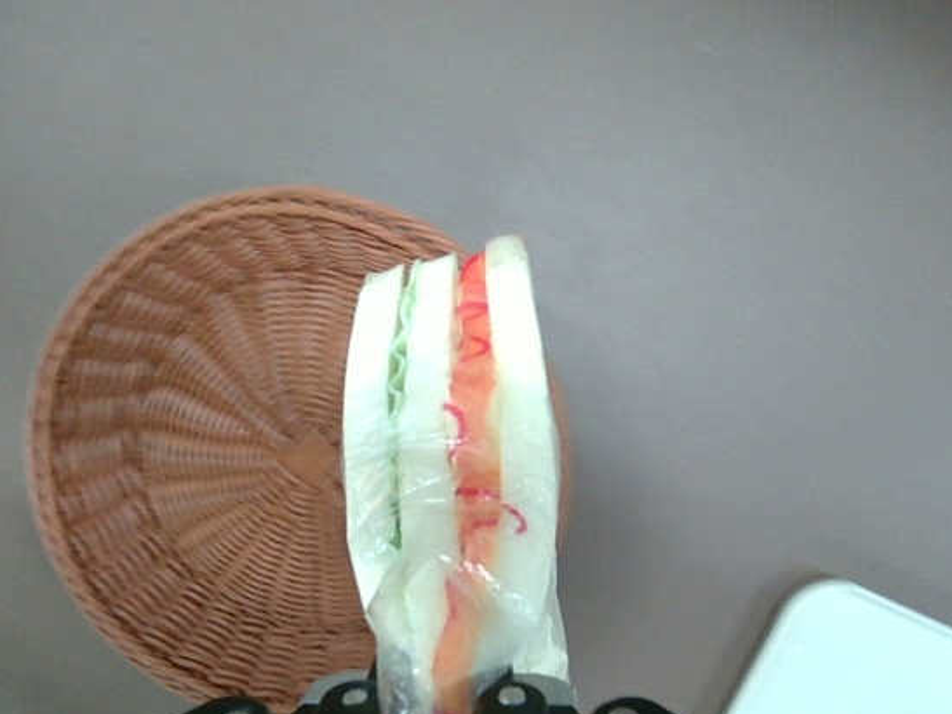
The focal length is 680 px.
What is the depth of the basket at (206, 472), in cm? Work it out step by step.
True size ≈ 27.8 cm
Opposite edges: (168, 686), (272, 190)
Size in the image = √((272 - 168)² + (686 - 190)²) = 507 px
Distance from the camera = focal length · true size / size in the image = 680 · 27.8 / 507 = 37.3 cm
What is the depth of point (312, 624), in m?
0.41
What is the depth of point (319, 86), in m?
0.38
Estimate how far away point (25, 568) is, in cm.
42.6
